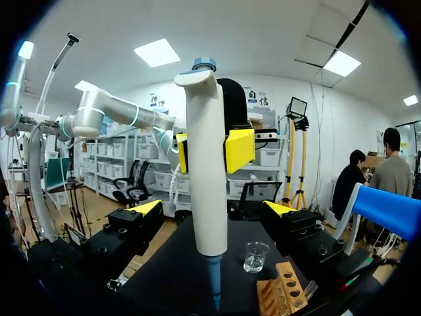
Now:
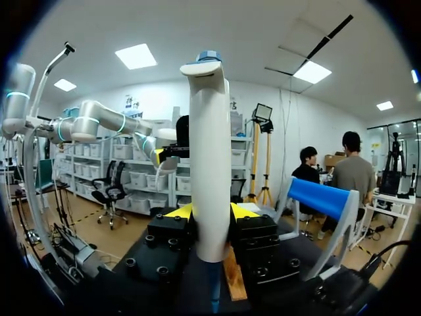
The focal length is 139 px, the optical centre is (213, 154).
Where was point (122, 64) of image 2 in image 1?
[143, 62]
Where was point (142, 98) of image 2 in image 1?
[167, 96]
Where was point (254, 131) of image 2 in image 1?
[290, 128]
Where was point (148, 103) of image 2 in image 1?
[174, 101]
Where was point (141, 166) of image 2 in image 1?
[166, 166]
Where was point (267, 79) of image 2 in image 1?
[297, 73]
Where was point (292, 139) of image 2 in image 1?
[326, 138]
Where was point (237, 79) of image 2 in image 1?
[265, 73]
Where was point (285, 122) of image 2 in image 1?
[319, 119]
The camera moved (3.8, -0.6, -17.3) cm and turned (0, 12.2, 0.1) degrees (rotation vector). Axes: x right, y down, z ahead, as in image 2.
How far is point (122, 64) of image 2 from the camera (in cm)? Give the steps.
Match in image 1: (143, 62)
Lens distortion: too large to triangulate
Estimated depth ≈ 173.1 cm
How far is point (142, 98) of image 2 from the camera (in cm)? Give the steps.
Match in image 1: (167, 96)
Lens distortion: too large to triangulate
Estimated depth ≈ 250.0 cm
